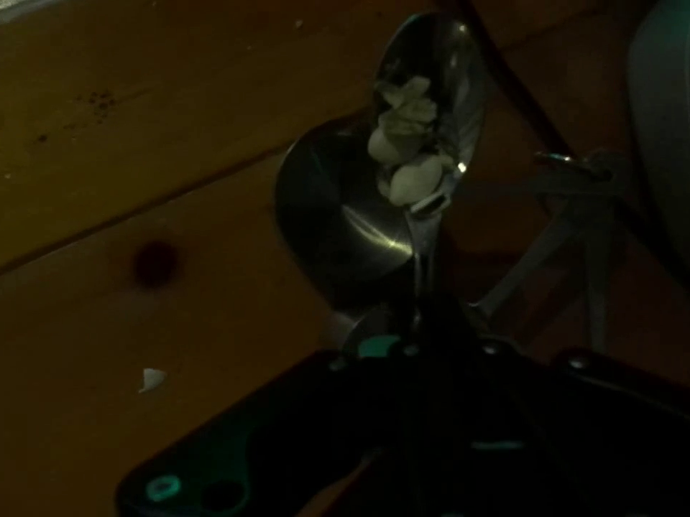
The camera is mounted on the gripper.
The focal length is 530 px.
The camera sees the loose flake at (152,378) at a depth of eight inches.
Seen from the camera, point (60,218) lies at a depth of eight inches.
Between the round silver cup at (327,207) and the metal spoon at (435,39), the more distant from the lens is the round silver cup.
Between point (36,35) and point (677,413), the object deeper in the scene is point (36,35).
The range from the camera to point (192,104) is eight inches.
Measured from the camera, point (624,247) sits behind point (49,196) by three inches.
Point (185,161) has a depth from the camera of eight inches.
Point (624,247) lies at a distance from the loose flake at (152,378) of about nine inches.
